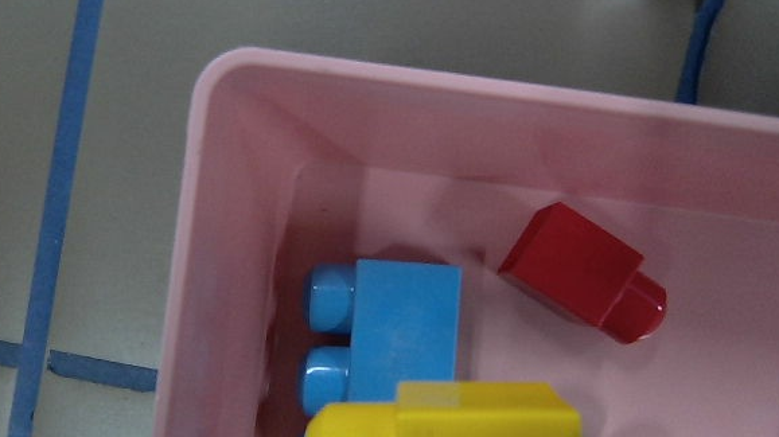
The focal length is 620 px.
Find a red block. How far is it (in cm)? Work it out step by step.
Location: (567, 261)
Endpoints: (569, 312), (616, 238)
Apparent span = sqrt((616 - 569)^2 + (312 - 238)^2) = 88 px
Real span ≈ 3.2 cm
Depth = focal length * real span / apparent span = 620 * 3.2 / 88 = 22.5 cm
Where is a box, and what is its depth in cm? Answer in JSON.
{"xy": [324, 160], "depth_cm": 25.6}
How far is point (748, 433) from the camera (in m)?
0.26
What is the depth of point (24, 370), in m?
0.26
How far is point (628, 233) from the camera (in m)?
0.26
